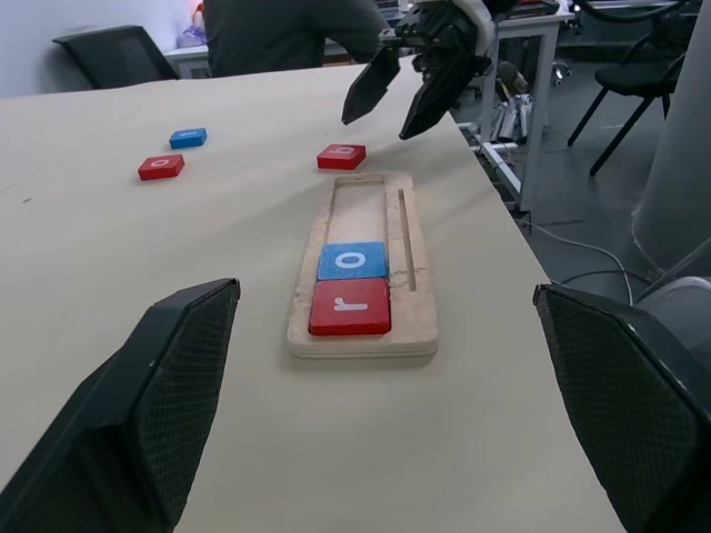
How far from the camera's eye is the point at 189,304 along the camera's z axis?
77 millimetres

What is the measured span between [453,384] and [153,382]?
0.119 m

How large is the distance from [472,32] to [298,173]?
0.157 meters

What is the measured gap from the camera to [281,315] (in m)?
0.200

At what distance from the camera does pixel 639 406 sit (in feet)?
0.219

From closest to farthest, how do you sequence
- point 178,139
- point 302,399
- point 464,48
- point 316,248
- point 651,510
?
point 651,510 → point 302,399 → point 316,248 → point 464,48 → point 178,139

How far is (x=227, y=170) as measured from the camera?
0.352m

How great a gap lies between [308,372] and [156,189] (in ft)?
0.772

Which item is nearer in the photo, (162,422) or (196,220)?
(162,422)

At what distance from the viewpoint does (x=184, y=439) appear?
0.233ft

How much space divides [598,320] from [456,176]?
0.793ft

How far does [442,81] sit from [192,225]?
20.2 centimetres

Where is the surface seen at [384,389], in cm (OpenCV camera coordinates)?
(1.1, 4.4, 16.0)

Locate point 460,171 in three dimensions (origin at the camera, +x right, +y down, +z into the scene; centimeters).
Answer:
(7.5, -7.0, 30.9)

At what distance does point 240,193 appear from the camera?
31.2 cm

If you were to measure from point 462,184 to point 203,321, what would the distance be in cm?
24.4

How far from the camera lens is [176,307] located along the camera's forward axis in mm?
76

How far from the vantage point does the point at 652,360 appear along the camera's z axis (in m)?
0.064

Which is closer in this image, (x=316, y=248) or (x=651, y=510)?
(x=651, y=510)

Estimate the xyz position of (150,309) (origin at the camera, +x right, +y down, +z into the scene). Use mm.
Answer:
(-36, 7, 76)

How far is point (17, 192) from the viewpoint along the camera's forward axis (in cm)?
35.7

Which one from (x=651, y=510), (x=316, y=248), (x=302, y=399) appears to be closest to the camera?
(x=651, y=510)
